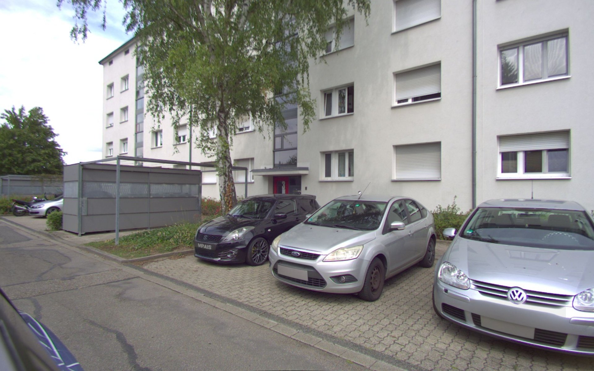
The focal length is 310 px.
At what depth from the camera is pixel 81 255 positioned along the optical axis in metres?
7.36

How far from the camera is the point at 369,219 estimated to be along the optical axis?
544cm

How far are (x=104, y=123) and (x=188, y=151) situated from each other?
52.1ft

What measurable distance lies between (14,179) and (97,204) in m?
15.9

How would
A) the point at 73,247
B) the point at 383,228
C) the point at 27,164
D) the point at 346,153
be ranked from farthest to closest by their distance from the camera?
the point at 27,164 → the point at 346,153 → the point at 73,247 → the point at 383,228

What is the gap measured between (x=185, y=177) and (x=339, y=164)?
6623mm

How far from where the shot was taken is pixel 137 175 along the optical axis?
11245mm

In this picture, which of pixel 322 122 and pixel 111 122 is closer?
pixel 322 122

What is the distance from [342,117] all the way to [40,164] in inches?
971

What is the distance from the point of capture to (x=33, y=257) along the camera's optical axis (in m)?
6.97

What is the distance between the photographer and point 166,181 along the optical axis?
12.1m

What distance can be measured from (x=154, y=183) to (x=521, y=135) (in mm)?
12545

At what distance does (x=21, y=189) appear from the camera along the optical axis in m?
20.9

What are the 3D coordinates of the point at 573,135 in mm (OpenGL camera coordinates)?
(7870, 1326, -8646)

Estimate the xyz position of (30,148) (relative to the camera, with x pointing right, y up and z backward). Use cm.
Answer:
(-2038, 269, -2403)

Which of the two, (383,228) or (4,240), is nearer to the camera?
(383,228)

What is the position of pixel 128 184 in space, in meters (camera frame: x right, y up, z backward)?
(-5.86, -0.01, -11.02)

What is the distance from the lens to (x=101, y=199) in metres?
10.3

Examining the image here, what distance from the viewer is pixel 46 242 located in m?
9.26

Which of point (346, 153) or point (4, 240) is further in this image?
point (346, 153)

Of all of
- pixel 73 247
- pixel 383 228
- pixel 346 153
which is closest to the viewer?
pixel 383 228

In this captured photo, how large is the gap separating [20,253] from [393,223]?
856 centimetres

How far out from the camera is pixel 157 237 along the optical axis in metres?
8.05
